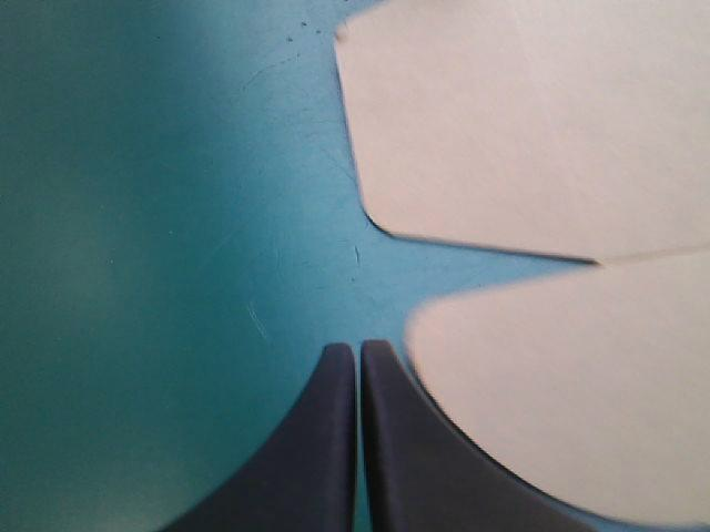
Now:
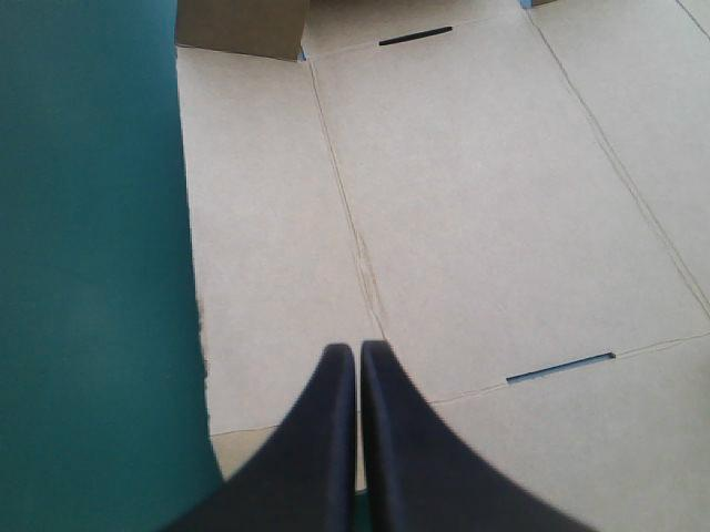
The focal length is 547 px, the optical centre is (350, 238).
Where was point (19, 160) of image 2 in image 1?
out of view
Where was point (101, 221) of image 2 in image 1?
[40, 83]
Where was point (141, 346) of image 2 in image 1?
[83, 228]
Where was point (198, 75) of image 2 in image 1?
out of view
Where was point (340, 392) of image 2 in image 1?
on the gripper
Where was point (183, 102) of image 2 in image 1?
out of view
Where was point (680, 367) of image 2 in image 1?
out of view
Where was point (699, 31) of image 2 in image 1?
out of view
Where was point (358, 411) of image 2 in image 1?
on the gripper
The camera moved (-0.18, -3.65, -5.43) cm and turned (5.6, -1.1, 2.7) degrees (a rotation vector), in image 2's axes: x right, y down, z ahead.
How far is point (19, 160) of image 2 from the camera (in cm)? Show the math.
In image 1: out of view, so can't triangulate
Estimated depth ~ 41.5 cm
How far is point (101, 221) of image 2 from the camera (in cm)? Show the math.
In image 1: (40, 83)
Lens distortion: small
Without the rotation = (40, 83) rotated by (-5.6, 1.1, -2.7) degrees = (55, 155)
Parallax in y = 155 - 221 = -66 px
Pixels from centre = 155 - 238 = -83 px
Depth = (focal length * move down - pixels from centre * move ahead) / parallax = (547 * (-3.65) - (-83) * (-5.43)) / (-66) = (-1996.55 - 450.69) / (-66) = -2447.24 / (-66) = 37.1 cm
